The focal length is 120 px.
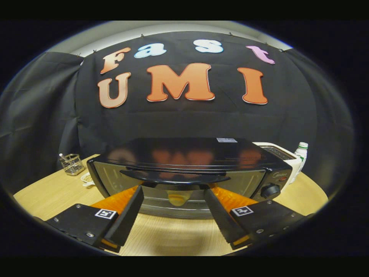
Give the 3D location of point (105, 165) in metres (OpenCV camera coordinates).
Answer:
(-0.138, 0.055, 0.181)

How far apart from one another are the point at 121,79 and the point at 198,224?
89.2 cm

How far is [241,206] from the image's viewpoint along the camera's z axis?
0.076 m

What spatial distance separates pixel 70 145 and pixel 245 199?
115.2 centimetres

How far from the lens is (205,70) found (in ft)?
1.847

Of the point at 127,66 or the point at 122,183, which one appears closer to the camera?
the point at 122,183

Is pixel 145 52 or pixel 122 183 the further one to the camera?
pixel 145 52

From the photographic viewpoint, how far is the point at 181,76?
58.9cm

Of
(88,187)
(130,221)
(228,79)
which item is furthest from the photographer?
(228,79)

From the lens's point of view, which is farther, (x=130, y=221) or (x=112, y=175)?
(x=112, y=175)

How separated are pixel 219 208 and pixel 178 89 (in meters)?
0.635

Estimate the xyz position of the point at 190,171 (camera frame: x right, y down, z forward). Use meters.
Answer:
(0.008, 0.052, 0.164)

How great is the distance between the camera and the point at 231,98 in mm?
591

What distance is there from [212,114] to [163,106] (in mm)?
267

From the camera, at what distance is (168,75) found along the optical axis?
1.951 feet

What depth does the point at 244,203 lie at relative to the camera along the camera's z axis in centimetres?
8.9

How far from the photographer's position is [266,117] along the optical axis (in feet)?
1.933

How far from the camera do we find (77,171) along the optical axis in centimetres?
44.3

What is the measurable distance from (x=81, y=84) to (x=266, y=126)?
1.391 metres

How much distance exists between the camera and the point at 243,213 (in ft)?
0.214

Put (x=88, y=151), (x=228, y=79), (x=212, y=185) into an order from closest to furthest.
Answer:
(x=212, y=185)
(x=228, y=79)
(x=88, y=151)

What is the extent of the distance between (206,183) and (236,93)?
612mm

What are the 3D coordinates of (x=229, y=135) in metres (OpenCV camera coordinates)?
(0.247, -0.018, 0.638)
